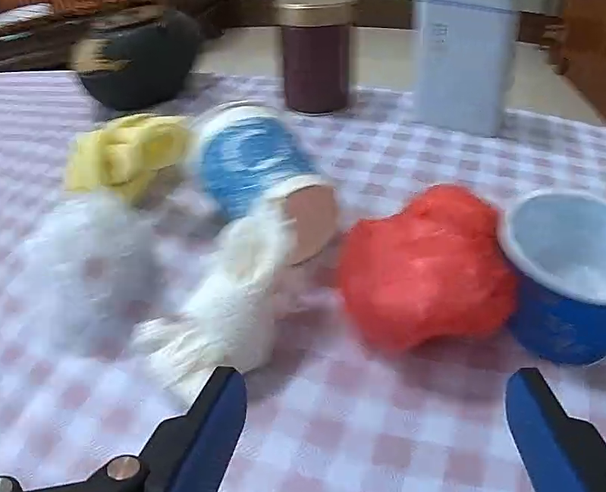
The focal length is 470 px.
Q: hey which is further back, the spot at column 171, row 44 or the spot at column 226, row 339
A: the spot at column 171, row 44
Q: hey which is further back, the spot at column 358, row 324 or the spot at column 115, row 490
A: the spot at column 358, row 324
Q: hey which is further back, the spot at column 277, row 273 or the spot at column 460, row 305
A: the spot at column 277, row 273
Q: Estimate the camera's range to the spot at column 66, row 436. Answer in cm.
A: 18 centimetres
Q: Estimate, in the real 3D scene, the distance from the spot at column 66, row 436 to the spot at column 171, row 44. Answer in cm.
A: 37 centimetres
